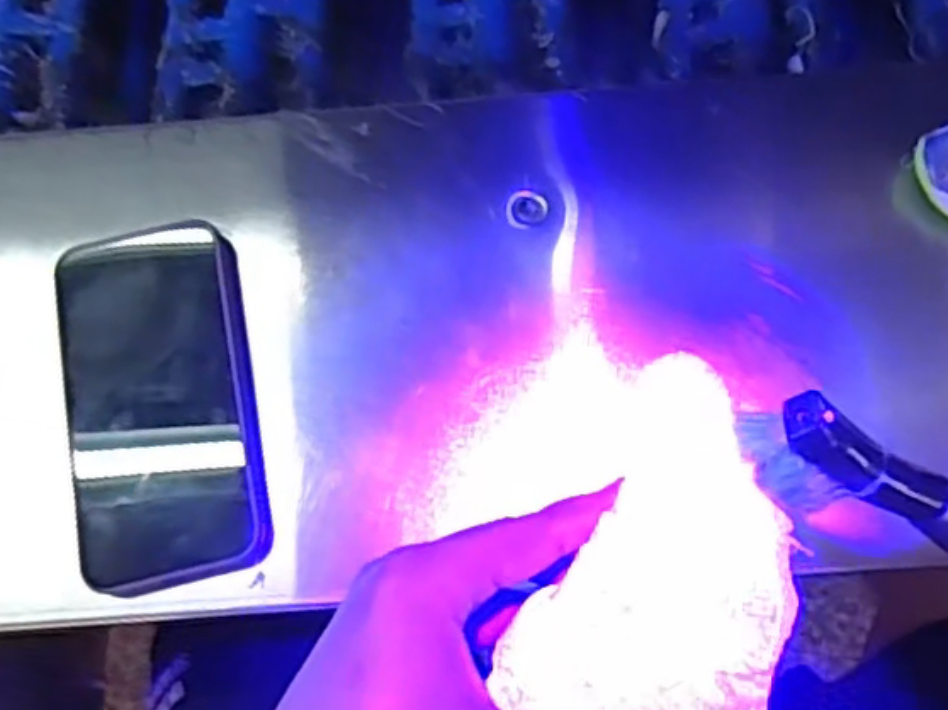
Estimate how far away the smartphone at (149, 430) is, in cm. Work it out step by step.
Edge pixels: (135, 232), (181, 584)
Physical size parallel to the image plane ~ 16.2 cm
Size in the image = sqrt((181 - 135)**2 + (584 - 232)**2) = 355 px
Focal length ~ 990 px
Distance from the camera = focal length * physical size / size in the image = 990 * 16.2 / 355 = 45.2 cm
